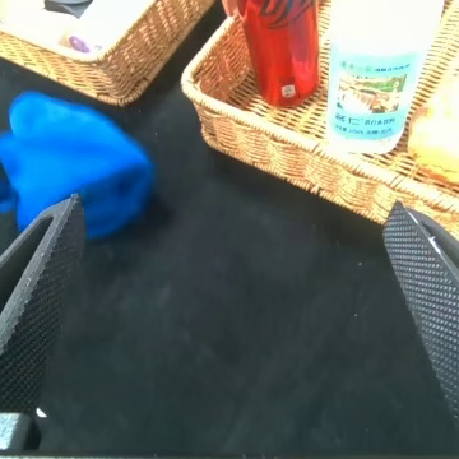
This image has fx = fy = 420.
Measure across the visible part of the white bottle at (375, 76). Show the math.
Actual size ≈ 5.6 cm
Opposite edges: (330, 75), (419, 78)
Size in pixels = √((419 − 330)² + (78 − 75)²) = 89 px
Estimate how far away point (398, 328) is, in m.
0.28
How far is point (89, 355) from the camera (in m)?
0.33
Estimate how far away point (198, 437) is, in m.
0.29
